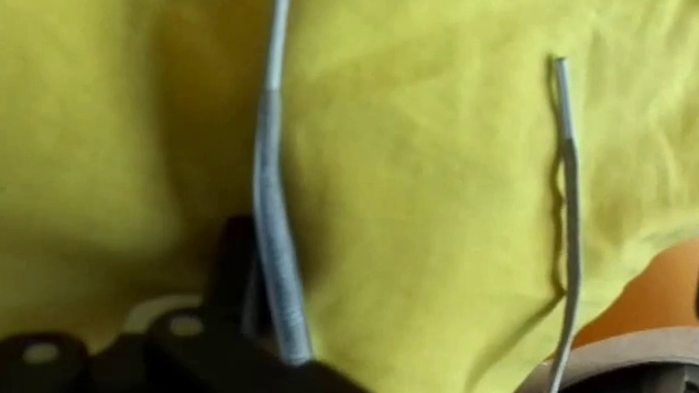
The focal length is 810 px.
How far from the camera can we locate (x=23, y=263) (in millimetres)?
144

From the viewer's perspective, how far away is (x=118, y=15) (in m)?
0.140

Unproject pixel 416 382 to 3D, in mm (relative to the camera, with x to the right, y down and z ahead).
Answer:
(15, 43, 189)

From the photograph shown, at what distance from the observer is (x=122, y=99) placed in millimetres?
143

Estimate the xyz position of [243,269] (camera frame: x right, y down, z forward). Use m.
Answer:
(-0.017, 0.012, 0.133)

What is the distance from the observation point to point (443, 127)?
0.173 m

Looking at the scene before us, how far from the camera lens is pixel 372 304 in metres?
0.176

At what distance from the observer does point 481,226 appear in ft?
0.605

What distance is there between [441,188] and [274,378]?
0.088m

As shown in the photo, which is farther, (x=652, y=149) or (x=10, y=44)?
(x=652, y=149)

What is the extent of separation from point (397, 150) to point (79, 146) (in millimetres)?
64

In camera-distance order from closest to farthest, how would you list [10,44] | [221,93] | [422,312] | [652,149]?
1. [10,44]
2. [221,93]
3. [422,312]
4. [652,149]

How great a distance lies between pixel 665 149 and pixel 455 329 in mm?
75

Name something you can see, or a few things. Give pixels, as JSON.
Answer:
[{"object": "lace", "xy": [271, 202]}]

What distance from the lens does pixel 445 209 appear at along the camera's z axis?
0.178 m

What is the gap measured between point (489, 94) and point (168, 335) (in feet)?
0.315

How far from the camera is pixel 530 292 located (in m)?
0.199

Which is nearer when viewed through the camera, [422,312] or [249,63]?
[249,63]
